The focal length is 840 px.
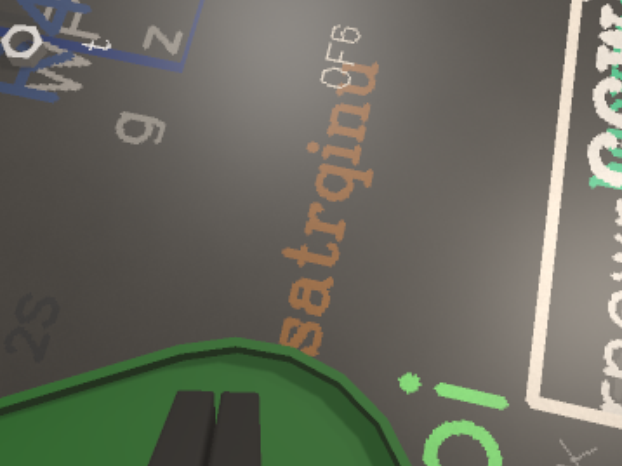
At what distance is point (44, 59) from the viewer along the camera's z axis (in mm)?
219

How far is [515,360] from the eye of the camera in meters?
0.197

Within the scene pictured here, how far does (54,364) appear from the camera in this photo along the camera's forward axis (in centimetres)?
19.3

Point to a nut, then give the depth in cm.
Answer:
(19,37), 21.8 cm

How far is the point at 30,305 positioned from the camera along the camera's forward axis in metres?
0.198

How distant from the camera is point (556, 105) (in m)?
0.219
